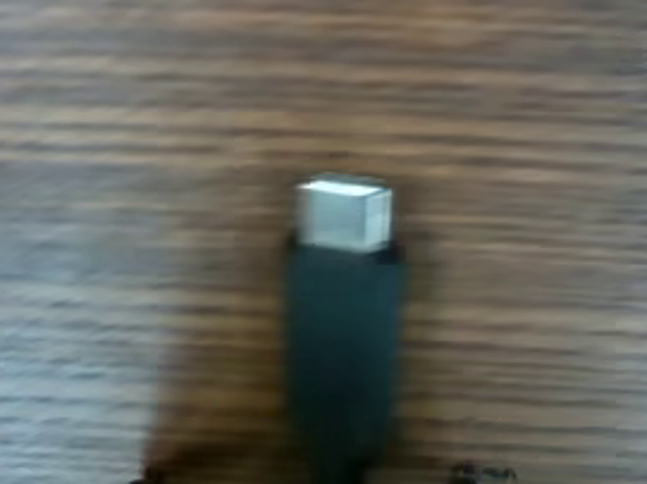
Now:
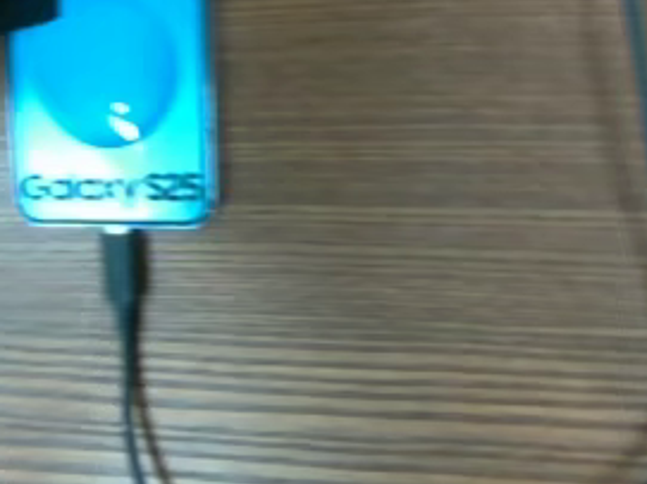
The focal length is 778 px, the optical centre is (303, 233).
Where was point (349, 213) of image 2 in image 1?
[454, 321]
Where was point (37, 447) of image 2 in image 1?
out of view
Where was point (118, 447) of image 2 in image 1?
out of view
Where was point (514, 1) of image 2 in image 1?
out of view
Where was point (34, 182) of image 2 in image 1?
out of view
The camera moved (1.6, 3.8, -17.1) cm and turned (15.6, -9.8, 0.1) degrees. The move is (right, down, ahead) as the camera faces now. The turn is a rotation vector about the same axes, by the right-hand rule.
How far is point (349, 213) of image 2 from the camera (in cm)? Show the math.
In image 1: (454, 321)
Lens distortion: small
Corrected for the turn = (454, 321) rotated by (-15.6, 9.8, -0.1) degrees = (617, 559)
Parallax in y = 559 - 213 = 346 px
Pixels from centre = 559 - 233 = 326 px
Depth = (focal length × move down - pixels from centre × move ahead) / parallax = (778 × 3.8 - 326 × (-17.1)) / 346 = (2956.4 - (-5574.6)) / 346 = 8531 / 346 = 24.7 cm
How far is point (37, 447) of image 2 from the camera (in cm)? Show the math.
In image 1: out of view, so can't triangulate
Depth ≈ 28.1 cm
